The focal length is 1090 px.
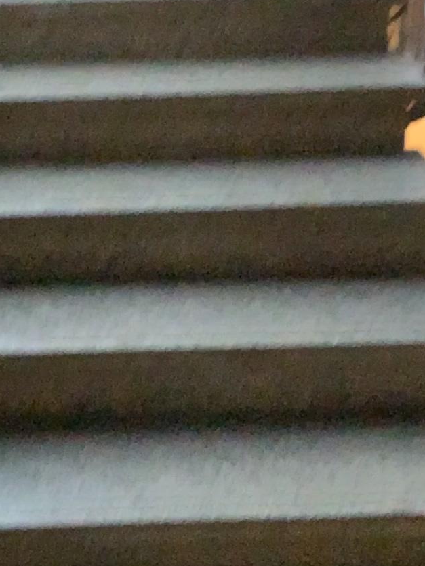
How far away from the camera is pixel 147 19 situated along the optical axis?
8.78 ft

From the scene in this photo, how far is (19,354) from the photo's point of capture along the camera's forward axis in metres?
1.98

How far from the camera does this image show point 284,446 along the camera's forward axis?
6.53 feet

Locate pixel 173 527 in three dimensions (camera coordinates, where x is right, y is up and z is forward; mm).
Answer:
(-66, -403, 1804)

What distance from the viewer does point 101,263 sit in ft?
7.44

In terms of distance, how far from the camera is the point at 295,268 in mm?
2299

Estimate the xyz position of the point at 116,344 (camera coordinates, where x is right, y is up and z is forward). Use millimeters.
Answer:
(-176, -114, 2005)

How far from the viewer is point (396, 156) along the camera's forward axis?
2495mm

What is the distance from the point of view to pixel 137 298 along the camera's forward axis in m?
2.17

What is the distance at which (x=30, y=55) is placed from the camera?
2.67 m

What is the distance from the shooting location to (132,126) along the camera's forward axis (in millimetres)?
2484

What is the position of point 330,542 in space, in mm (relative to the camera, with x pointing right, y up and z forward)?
(196, -435, 1862)
